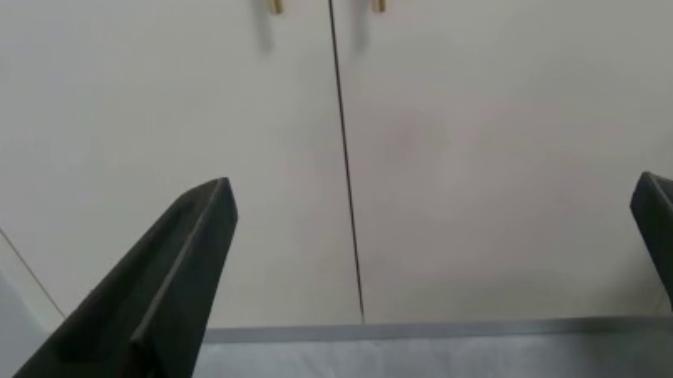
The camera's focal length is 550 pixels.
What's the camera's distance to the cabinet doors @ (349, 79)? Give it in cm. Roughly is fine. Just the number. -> 48
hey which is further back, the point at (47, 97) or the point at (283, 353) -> point at (283, 353)
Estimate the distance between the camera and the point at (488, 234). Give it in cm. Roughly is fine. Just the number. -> 59
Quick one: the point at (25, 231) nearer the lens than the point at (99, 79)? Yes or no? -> no
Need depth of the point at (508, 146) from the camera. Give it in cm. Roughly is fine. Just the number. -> 52
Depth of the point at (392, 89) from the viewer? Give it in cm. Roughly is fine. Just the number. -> 48
